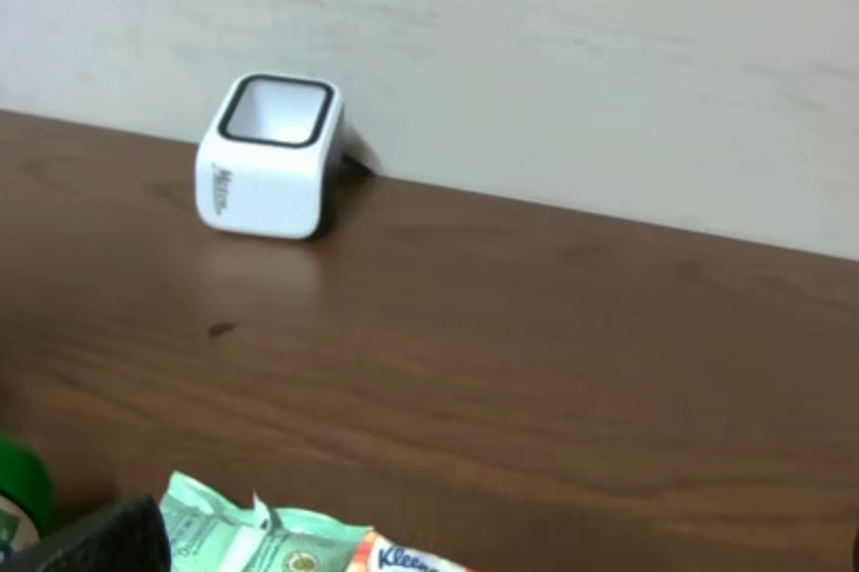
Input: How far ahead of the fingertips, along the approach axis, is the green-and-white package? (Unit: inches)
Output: 4.1 in
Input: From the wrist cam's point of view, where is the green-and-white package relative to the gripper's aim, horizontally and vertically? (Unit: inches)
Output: 3.3 in left / 4.2 in down
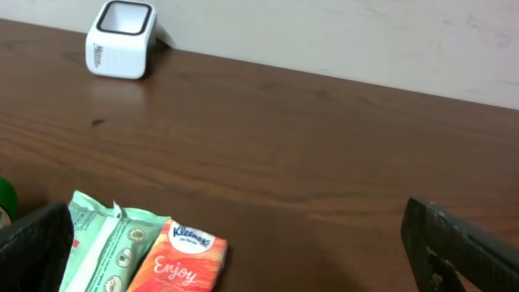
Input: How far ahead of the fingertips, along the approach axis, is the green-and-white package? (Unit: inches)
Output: 4.1 in
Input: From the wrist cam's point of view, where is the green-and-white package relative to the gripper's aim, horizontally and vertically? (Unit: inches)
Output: 3.3 in left / 4.2 in down
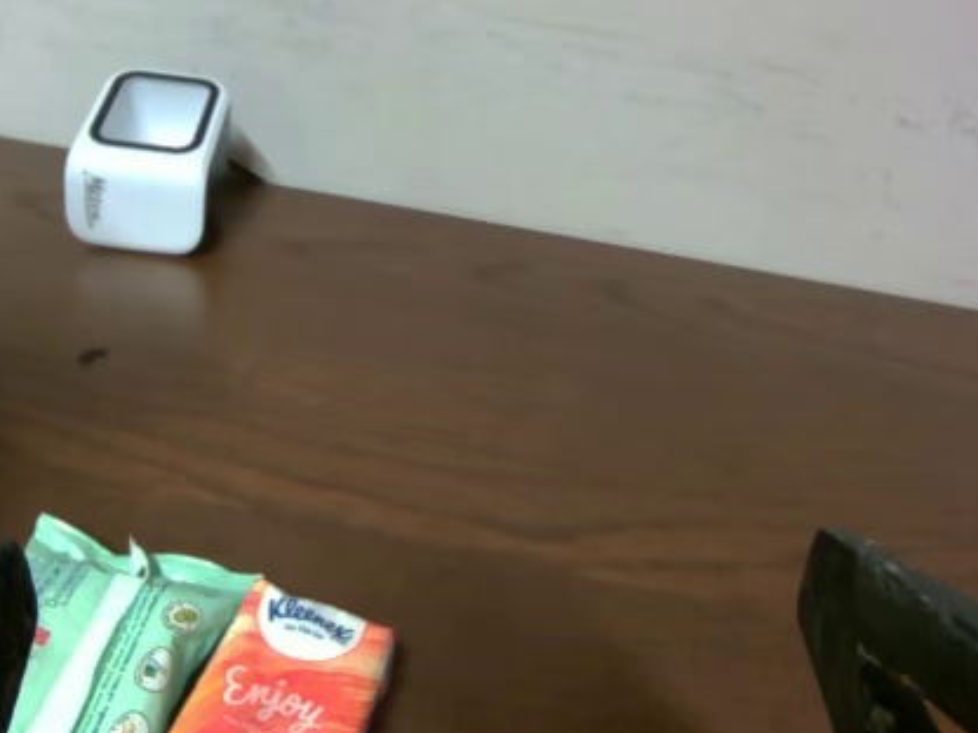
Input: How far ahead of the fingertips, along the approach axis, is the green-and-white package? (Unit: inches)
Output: 4.1 in
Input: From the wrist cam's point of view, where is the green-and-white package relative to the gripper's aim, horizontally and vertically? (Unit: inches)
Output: 3.3 in left / 4.2 in down
